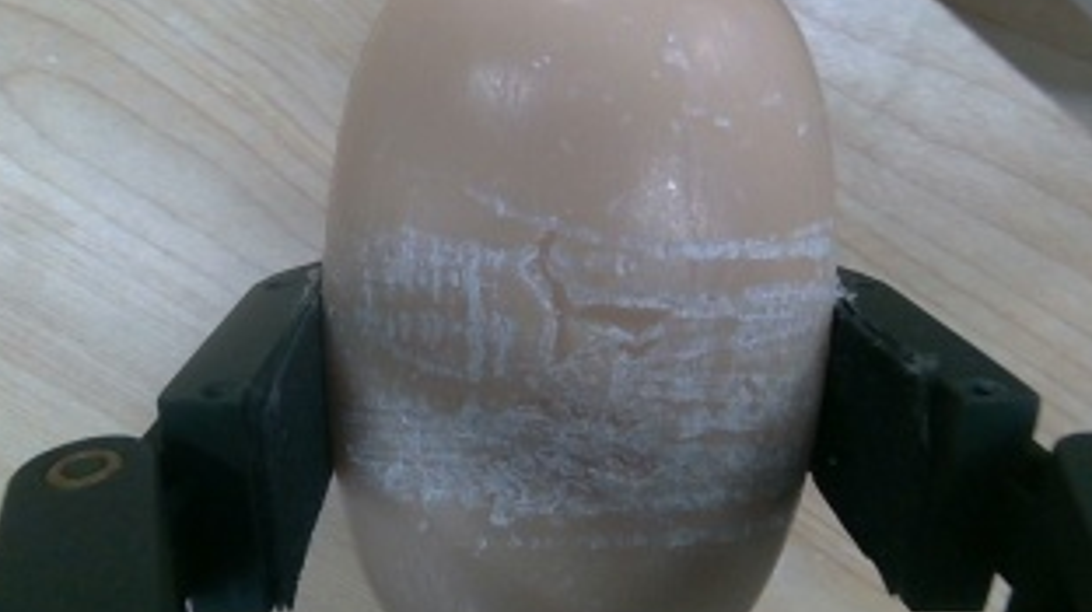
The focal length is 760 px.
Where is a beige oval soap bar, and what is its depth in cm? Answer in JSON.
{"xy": [579, 271], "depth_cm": 6.6}
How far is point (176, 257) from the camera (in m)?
0.13
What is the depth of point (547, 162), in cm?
6.6
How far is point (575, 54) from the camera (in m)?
0.07
